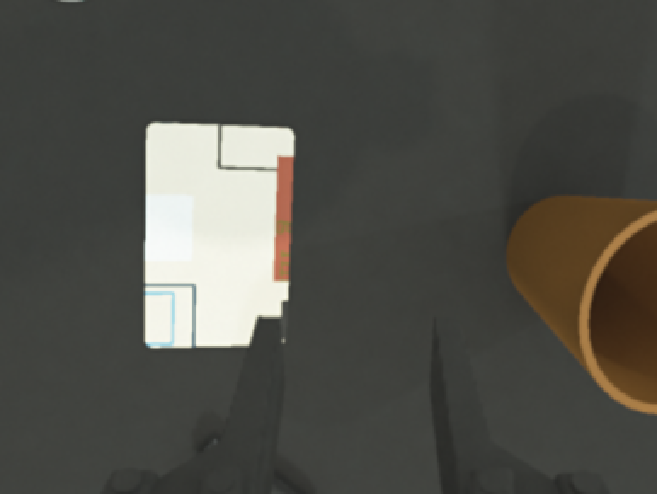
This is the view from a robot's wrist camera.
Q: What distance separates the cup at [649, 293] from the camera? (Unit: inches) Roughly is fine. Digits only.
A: 11
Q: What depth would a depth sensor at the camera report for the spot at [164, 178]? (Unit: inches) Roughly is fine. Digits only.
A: 10
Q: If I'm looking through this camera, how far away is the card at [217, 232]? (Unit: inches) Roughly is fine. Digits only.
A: 11
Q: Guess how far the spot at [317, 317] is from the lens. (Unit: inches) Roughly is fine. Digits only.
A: 11
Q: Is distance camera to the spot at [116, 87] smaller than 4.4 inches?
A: no
